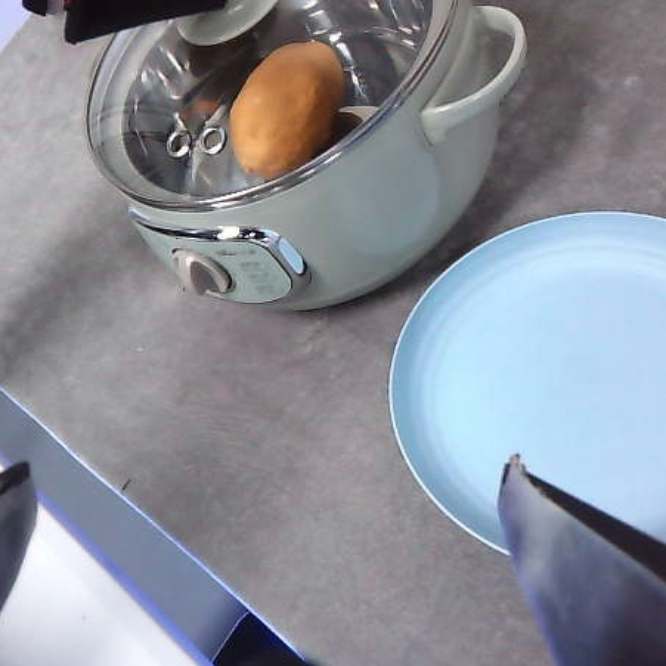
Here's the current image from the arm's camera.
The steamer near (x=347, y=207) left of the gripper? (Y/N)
N
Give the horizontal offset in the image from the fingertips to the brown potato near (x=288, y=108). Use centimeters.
right by 1.2 cm
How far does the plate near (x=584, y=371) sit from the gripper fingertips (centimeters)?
28.9 cm
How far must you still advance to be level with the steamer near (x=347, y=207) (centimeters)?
24.4 cm
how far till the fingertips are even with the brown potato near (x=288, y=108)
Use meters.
0.325 m
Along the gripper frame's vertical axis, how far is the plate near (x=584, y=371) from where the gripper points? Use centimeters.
down by 7.0 cm
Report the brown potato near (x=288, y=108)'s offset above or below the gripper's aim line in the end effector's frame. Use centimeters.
up by 6.4 cm
